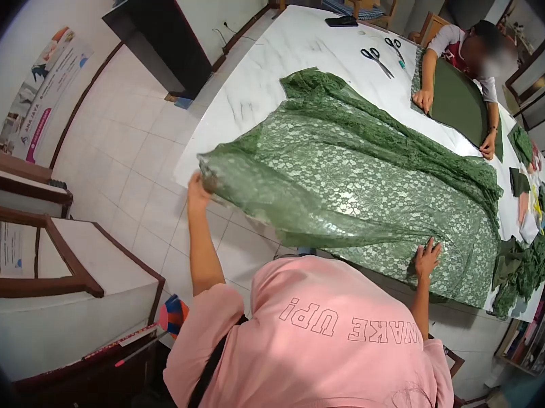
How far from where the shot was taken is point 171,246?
61.08 inches

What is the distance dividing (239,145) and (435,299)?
996 mm

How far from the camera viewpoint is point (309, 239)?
0.608m

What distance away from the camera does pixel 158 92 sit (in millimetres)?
1683

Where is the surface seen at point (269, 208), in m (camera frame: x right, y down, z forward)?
(-0.008, 0.013, 0.620)

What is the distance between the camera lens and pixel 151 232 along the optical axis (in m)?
1.576

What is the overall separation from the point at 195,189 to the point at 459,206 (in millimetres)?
938

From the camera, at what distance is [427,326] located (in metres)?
0.327

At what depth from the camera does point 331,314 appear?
8.34 inches

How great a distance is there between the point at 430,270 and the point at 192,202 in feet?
2.468

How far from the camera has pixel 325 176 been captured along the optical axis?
65.6 cm

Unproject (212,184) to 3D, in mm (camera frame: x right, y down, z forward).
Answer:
(-184, -61, 619)

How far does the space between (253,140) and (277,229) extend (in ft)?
1.044

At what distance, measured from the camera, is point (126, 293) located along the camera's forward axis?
965 millimetres

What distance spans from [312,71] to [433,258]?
2.691ft

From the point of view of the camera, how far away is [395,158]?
2.022ft

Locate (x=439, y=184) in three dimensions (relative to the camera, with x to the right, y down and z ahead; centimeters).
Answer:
(62.0, -7.5, 59.3)

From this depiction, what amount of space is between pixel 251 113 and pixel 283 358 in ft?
2.430
